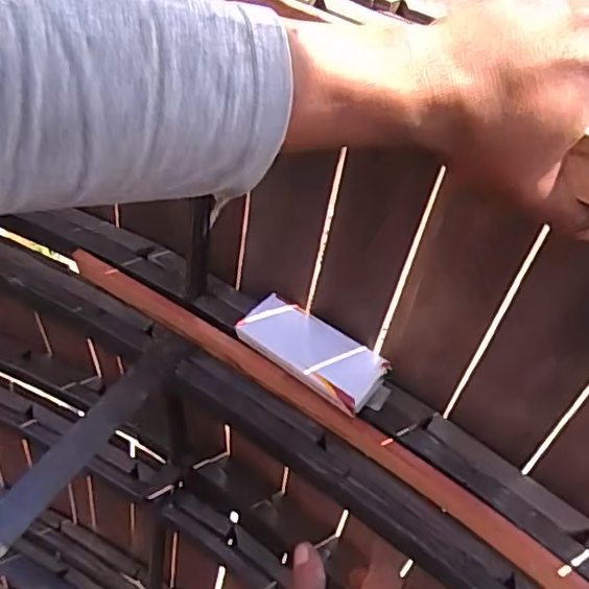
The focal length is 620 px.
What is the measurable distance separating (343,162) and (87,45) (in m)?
0.25

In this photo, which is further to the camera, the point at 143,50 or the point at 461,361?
the point at 461,361

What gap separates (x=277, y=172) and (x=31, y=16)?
0.30m

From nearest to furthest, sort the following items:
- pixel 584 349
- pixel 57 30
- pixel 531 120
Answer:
pixel 57 30, pixel 531 120, pixel 584 349

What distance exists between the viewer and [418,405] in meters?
0.53

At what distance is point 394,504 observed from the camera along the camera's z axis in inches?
20.24

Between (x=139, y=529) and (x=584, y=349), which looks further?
(x=139, y=529)

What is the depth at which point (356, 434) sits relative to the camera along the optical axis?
0.53 m

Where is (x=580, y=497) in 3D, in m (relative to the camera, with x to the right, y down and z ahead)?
(0.220, 0.157, 0.479)

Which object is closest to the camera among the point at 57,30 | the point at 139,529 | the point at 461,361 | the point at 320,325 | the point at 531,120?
the point at 57,30

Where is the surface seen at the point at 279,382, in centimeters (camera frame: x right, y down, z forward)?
(-1.4, 7.9, 55.4)

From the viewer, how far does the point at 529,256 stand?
41.6cm

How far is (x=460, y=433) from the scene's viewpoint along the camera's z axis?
0.52 m

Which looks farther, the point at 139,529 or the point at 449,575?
the point at 139,529

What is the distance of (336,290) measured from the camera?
1.739 ft

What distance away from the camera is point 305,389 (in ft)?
1.77

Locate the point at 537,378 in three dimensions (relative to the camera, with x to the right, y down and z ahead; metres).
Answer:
(0.178, 0.062, 0.454)

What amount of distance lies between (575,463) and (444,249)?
0.19 m

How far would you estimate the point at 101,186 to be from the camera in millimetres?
259

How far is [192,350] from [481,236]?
11.88 inches

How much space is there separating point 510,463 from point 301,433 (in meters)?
0.18

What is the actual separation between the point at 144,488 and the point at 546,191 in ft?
2.00

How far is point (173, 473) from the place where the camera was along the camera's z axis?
0.74 metres
